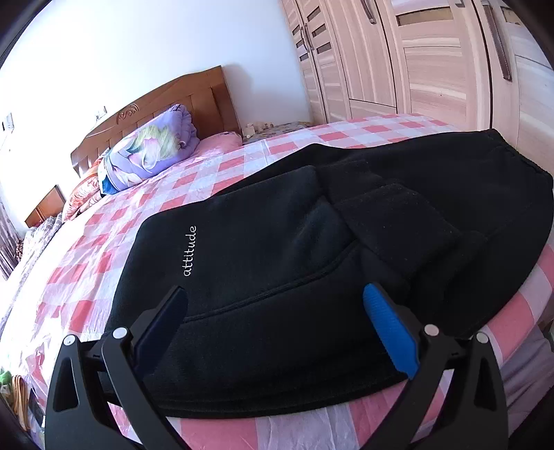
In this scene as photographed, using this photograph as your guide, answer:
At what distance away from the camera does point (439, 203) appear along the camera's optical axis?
17.4 cm

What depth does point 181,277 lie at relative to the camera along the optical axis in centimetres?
16.9

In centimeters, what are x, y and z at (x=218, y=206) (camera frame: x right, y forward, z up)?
(-6.2, 22.2, 2.3)

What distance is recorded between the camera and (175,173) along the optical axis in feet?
1.736

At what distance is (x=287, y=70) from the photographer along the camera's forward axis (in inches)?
56.78

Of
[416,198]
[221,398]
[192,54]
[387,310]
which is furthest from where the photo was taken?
[192,54]

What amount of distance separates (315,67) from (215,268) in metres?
1.510

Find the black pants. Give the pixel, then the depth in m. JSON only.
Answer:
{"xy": [312, 249], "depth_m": 0.149}

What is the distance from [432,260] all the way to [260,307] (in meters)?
0.114

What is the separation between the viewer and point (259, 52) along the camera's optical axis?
4.322 ft

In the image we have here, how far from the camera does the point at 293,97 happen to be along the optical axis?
158.8cm

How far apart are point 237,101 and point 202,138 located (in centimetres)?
44.0

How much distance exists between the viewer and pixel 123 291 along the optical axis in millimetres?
157

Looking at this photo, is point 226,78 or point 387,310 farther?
point 226,78

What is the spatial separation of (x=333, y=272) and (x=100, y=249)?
0.445m

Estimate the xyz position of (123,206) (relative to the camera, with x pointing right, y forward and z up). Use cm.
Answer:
(-43.3, 49.0, 6.0)

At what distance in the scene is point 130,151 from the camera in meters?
1.009

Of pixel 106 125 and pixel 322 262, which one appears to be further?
pixel 106 125
